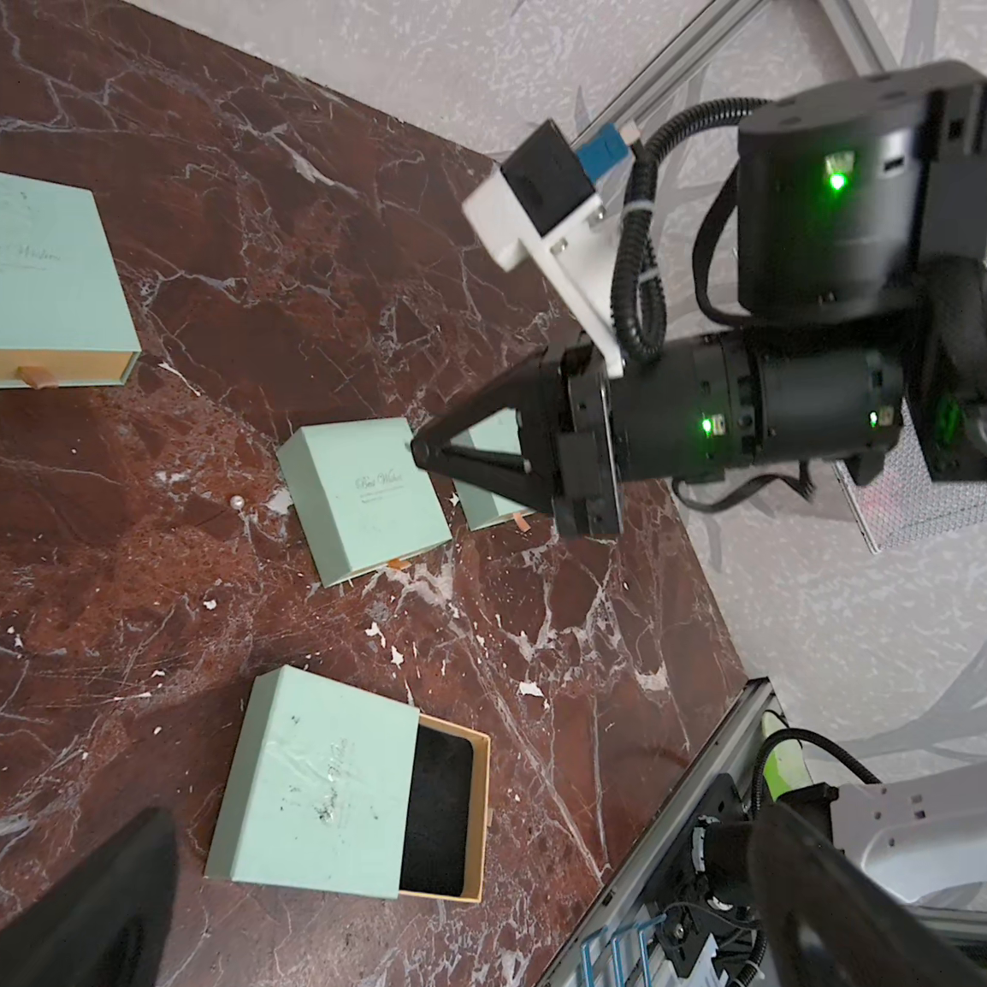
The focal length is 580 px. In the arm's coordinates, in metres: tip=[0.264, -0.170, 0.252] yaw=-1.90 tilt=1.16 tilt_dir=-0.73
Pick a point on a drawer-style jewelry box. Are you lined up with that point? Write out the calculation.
Drawer-style jewelry box: pixel (313, 783)
Spot straight below the gripper: (98, 860)
Gap right in the image: about 0.080 m
Gap up in the image: about 0.033 m
Image right, in the arm's axes = (cos(yaw), sin(yaw)) = (cos(-1.90), sin(-1.90)) = (-0.323, -0.946)
Image up, in the arm's axes = (-sin(yaw), cos(yaw)) = (0.946, -0.323)
Move = gap right * image right + gap up * image up = 0.080 * (-0.323, -0.946) + 0.033 * (0.946, -0.323) = (0.005, -0.086) m
Goal = tip + move = (0.264, -0.170) + (0.005, -0.086) = (0.269, -0.256) m
Distance to move = sqrt(0.005^2 + (-0.086)^2) = 0.086 m
Lined up (within 0.02 m)? 0.086 >= 0.02, so no
